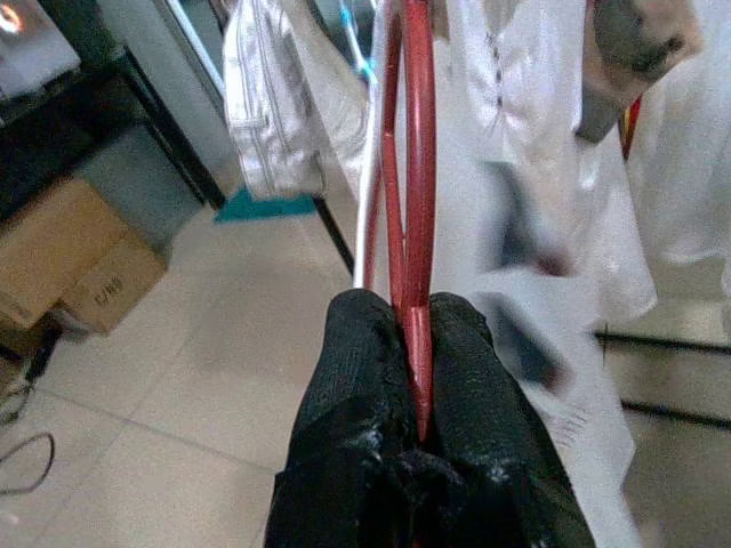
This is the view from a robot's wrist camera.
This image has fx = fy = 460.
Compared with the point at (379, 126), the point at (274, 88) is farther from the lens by 16 inches.
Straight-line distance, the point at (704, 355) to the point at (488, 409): 38 inches.
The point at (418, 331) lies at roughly 3 inches from the camera.
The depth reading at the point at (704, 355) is 32 inches.
